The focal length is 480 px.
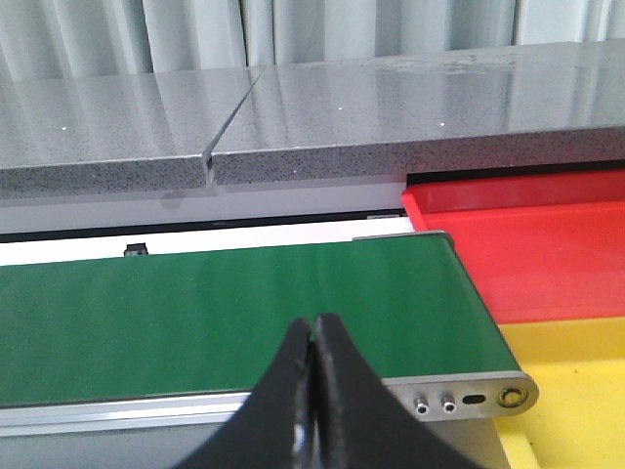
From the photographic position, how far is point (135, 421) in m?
0.258

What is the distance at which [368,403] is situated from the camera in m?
0.076

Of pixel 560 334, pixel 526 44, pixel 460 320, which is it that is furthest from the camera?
pixel 526 44

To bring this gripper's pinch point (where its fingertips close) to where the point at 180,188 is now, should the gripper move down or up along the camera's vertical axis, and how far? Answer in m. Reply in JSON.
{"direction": "up", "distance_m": 0.071}

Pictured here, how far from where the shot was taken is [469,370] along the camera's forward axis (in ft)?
0.828

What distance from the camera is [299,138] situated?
1.803 ft

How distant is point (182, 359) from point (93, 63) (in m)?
1.049

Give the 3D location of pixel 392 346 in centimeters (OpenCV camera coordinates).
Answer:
(4.7, 7.0, 27.3)

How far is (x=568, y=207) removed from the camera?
54.6 cm

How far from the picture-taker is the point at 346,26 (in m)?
1.079

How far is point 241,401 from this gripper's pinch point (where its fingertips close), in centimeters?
15.5

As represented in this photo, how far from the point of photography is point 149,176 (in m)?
0.533

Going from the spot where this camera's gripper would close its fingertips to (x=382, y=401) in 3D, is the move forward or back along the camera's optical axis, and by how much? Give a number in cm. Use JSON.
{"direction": "back", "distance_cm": 4.0}

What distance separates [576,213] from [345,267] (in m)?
0.329

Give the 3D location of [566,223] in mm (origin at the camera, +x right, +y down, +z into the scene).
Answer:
(274, 0, 517)

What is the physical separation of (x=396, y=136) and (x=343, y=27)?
65.0cm

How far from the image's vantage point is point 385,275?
33.7cm

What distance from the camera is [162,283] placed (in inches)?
13.75

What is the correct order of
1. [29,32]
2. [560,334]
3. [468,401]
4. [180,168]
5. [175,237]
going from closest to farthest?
1. [468,401]
2. [560,334]
3. [180,168]
4. [175,237]
5. [29,32]

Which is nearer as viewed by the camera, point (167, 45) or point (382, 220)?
point (382, 220)

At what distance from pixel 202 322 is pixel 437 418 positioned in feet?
0.492

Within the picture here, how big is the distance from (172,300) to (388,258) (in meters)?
0.156

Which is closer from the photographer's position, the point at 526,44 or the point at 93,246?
the point at 93,246

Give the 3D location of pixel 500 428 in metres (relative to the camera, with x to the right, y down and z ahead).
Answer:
(0.104, 0.112, 0.264)

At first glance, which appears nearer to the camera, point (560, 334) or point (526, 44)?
point (560, 334)

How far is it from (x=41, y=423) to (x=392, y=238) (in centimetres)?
25.8

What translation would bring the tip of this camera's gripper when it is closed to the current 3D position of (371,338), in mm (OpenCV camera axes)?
(33, 35, 164)
